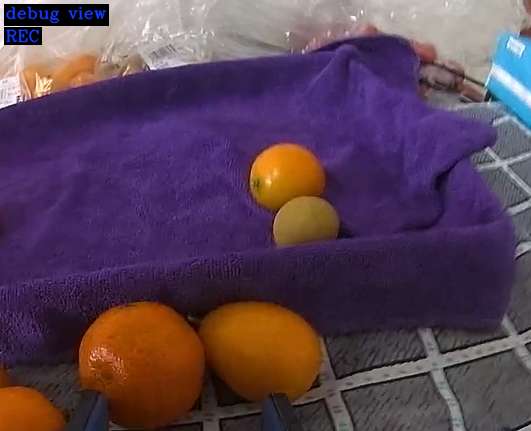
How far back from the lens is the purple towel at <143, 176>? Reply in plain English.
From where the picture was taken, the purple towel at <143, 176> is about 23.0 cm away.
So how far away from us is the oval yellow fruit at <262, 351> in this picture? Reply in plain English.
The oval yellow fruit at <262, 351> lies at roughly 11.8 cm from the camera.
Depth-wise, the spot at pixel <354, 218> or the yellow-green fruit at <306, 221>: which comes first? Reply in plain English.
Of the spot at pixel <354, 218> and the yellow-green fruit at <306, 221>, the shallower in depth is the yellow-green fruit at <306, 221>.
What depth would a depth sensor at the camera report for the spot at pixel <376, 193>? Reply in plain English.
From where the picture was taken, the spot at pixel <376, 193> is about 21.2 cm away.
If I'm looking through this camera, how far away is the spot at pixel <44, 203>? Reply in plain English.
Relative to the camera, the spot at pixel <44, 203> sits at a depth of 21.5 cm.
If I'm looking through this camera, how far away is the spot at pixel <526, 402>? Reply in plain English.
The image puts the spot at pixel <526, 402> at a depth of 12.2 cm.
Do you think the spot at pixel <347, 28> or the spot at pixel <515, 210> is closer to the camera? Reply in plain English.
For the spot at pixel <347, 28> versus the spot at pixel <515, 210>, closer to the camera is the spot at pixel <515, 210>.
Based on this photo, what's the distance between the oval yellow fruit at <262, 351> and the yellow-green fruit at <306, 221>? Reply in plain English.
A string stretched from the oval yellow fruit at <262, 351> to the yellow-green fruit at <306, 221> would measure 6.0 cm.
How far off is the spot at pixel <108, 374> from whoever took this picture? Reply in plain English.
The estimated depth of the spot at pixel <108, 374> from the camera is 10.8 cm.
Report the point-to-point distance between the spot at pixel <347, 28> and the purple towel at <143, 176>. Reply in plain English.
A string stretched from the spot at pixel <347, 28> to the purple towel at <143, 176> would measure 21.6 cm.
